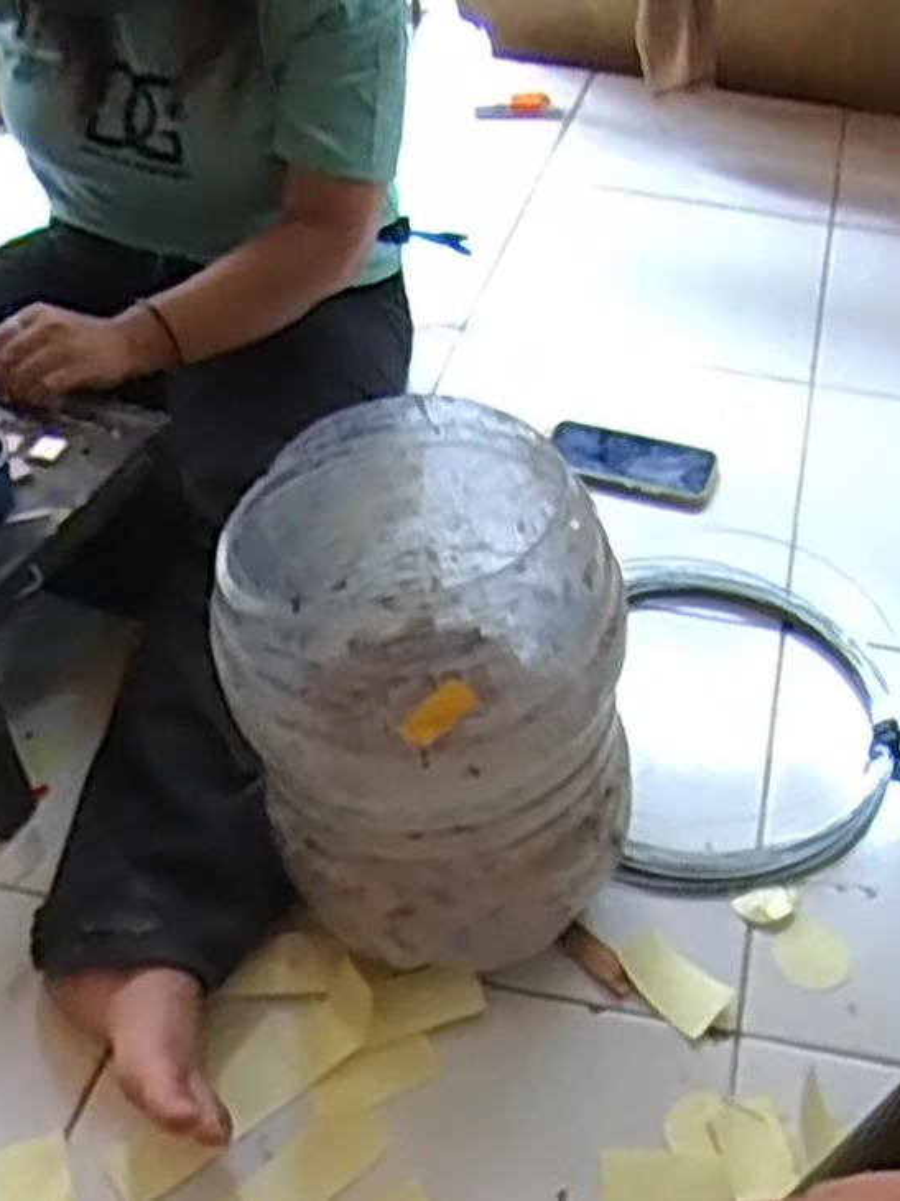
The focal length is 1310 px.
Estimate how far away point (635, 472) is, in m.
1.31
